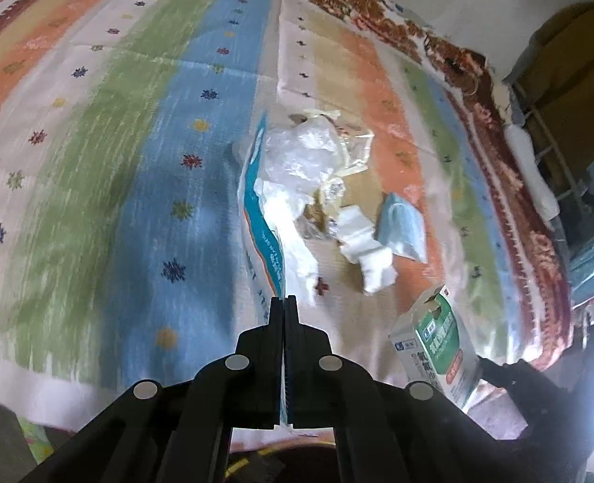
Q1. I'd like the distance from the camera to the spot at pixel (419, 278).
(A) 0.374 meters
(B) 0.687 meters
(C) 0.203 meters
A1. (A) 0.374 meters

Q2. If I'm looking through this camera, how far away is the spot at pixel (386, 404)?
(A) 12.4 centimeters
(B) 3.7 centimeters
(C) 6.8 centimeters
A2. (C) 6.8 centimeters

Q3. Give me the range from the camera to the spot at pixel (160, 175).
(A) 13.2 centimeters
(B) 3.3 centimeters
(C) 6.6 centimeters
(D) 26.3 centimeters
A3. (D) 26.3 centimeters

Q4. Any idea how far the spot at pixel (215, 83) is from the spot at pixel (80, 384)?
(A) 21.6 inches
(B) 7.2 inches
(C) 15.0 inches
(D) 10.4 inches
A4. (C) 15.0 inches

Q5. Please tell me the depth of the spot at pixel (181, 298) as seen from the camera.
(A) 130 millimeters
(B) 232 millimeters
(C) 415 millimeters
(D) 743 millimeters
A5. (B) 232 millimeters

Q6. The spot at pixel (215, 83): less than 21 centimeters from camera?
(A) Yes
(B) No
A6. (B) No

